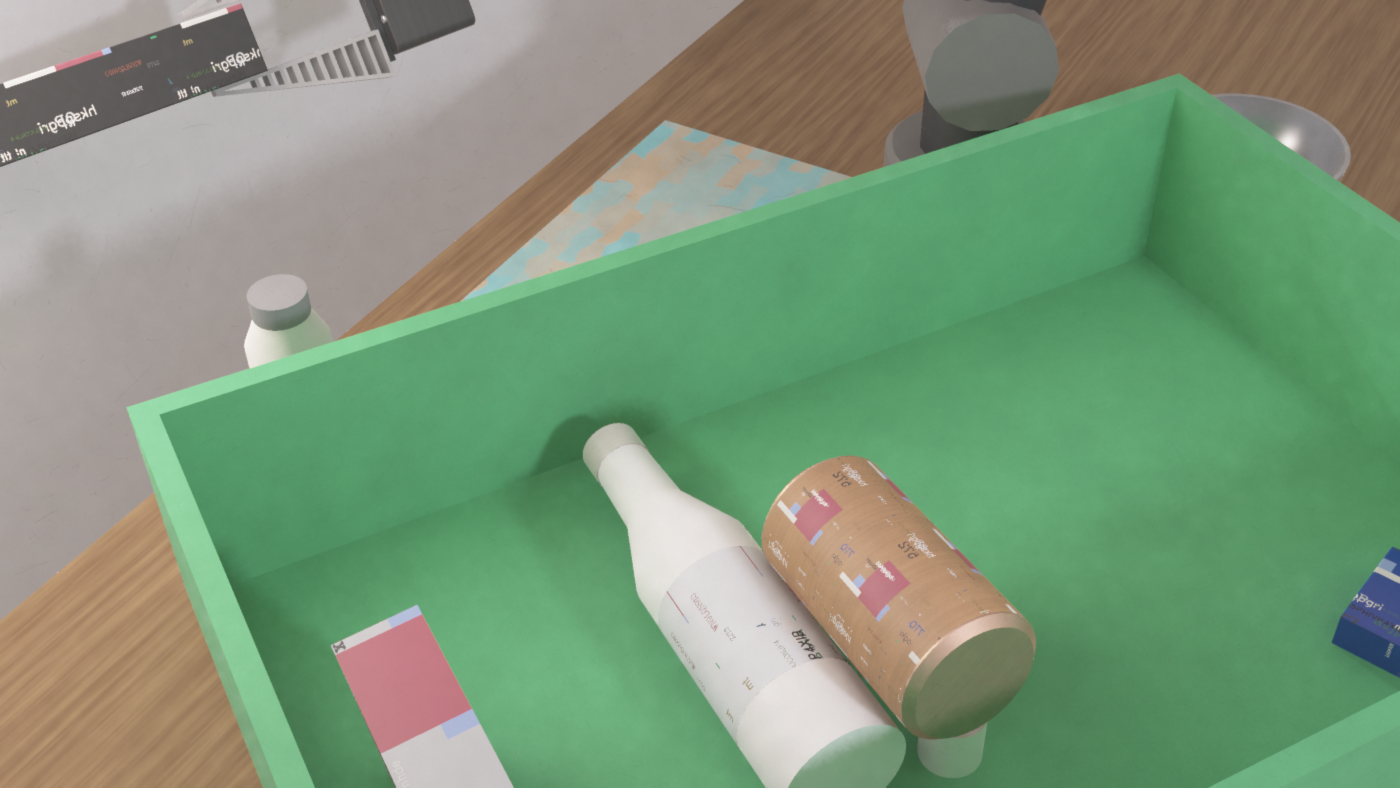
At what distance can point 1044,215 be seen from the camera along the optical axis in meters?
0.950

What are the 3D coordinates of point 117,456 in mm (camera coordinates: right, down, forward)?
(-405, 43, 1156)

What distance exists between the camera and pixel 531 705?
0.763 meters

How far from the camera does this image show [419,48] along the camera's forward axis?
129.7 cm

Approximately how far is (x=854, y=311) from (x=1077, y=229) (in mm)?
152

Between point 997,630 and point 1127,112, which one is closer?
point 997,630

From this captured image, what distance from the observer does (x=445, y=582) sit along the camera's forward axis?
0.822 meters

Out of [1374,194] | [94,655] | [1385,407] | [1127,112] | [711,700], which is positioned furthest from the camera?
[1374,194]

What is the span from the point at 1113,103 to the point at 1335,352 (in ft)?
0.595

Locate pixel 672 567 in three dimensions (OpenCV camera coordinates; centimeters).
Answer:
(-1.2, 7.9, 75.5)

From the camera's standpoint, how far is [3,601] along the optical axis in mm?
1107

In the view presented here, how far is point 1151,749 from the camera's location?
73.9 centimetres

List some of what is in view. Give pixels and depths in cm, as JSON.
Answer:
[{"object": "bottle", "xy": [744, 632], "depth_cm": 71.8}]

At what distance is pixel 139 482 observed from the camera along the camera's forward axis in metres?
1.184

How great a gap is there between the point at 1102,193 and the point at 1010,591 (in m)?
0.273

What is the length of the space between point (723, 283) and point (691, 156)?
0.882 feet

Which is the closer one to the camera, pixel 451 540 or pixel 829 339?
pixel 451 540

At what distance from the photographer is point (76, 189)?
1044mm
